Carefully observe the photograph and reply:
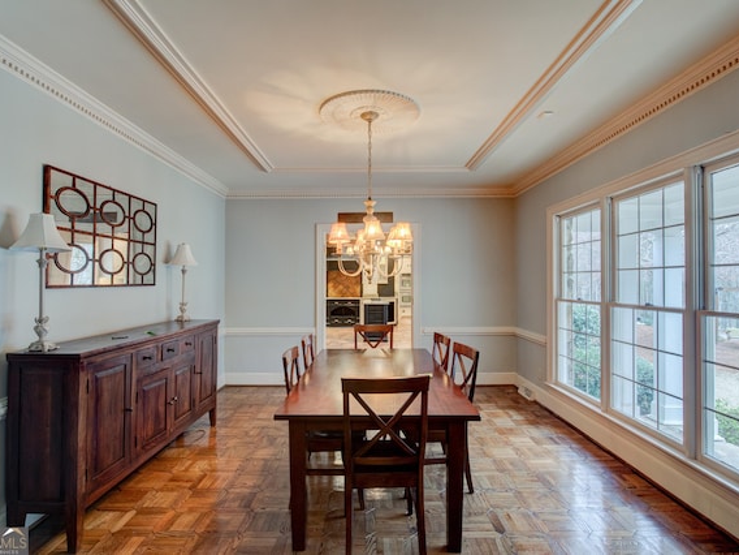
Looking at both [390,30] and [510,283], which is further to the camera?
[510,283]

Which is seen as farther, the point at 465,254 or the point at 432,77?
the point at 465,254

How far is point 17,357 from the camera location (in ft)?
6.71

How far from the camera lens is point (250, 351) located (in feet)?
17.4

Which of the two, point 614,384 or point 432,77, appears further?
point 614,384

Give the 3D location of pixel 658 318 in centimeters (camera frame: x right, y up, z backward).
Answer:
(207, -29, -287)

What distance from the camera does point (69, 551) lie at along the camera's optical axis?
2.04 meters

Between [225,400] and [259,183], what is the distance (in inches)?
106

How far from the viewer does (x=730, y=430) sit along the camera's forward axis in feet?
7.52

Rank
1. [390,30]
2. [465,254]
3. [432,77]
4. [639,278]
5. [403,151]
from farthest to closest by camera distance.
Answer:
[465,254], [403,151], [639,278], [432,77], [390,30]

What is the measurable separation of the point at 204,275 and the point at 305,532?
10.9ft

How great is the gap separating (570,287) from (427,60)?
282 centimetres

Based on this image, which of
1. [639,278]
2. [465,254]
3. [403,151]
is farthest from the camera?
[465,254]

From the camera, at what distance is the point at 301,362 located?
510 cm

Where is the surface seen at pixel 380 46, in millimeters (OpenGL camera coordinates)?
(59, 1270, -2167)

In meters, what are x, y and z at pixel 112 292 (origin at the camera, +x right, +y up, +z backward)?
(-1.97, -0.11, -2.98)

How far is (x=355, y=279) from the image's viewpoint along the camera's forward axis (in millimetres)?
12228

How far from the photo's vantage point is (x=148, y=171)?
138 inches

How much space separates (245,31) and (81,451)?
7.81 ft

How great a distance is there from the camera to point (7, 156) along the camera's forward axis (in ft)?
6.95

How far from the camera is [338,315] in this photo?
1200 cm

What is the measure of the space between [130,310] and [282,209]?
8.36 ft

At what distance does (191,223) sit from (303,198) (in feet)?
4.98
